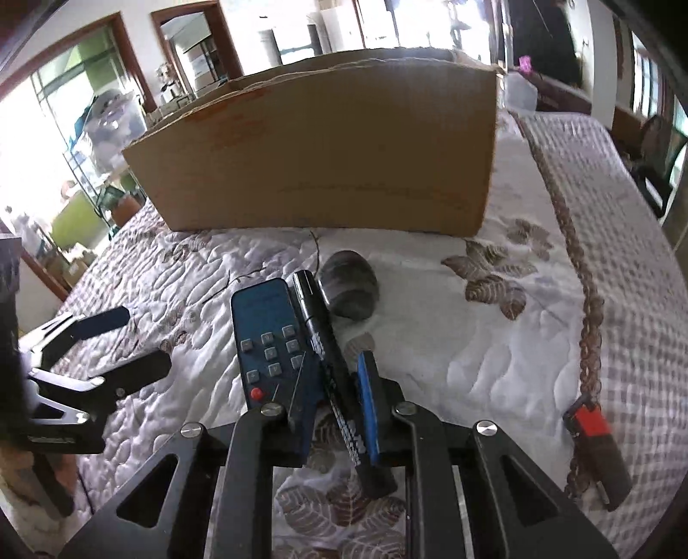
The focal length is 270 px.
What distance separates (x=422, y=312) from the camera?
144mm

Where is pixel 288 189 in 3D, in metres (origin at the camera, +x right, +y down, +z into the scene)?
(-0.035, -0.074, 0.182)

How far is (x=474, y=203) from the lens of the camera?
0.146 m

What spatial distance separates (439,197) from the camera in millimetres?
152

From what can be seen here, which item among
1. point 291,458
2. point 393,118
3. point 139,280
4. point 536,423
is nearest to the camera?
point 291,458

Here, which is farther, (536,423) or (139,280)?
(139,280)

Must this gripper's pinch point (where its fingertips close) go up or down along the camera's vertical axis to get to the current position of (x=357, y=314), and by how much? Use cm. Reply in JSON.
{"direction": "up", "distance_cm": 2.3}

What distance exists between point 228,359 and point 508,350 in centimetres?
16.3

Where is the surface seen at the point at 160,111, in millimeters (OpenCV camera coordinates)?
(-1298, -1327, 1281)

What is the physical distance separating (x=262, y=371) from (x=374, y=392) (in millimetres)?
66

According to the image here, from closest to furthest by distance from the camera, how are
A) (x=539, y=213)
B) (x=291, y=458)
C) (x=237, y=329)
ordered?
(x=291, y=458)
(x=237, y=329)
(x=539, y=213)

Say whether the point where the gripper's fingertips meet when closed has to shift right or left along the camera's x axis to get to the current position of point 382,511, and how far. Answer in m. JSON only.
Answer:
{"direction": "right", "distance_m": 0.020}

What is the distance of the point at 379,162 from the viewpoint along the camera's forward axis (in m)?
0.145

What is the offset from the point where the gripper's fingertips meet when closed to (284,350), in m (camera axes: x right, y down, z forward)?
(-0.028, -0.005, 0.007)

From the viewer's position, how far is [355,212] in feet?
0.602

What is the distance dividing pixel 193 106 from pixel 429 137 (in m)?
0.314

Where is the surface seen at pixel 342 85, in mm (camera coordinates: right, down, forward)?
(3, -109, 109)

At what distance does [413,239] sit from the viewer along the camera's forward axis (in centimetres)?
17.9

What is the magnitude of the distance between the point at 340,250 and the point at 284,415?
13.1 cm

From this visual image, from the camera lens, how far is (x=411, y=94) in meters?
0.104

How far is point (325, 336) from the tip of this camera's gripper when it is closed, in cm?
1.6

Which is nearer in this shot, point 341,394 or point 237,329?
point 341,394

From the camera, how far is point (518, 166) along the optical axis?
21.9 cm

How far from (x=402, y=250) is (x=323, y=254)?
56 mm

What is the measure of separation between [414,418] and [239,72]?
3.383m

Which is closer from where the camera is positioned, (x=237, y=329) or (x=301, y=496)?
(x=301, y=496)

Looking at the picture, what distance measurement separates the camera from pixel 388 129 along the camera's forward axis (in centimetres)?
12.5
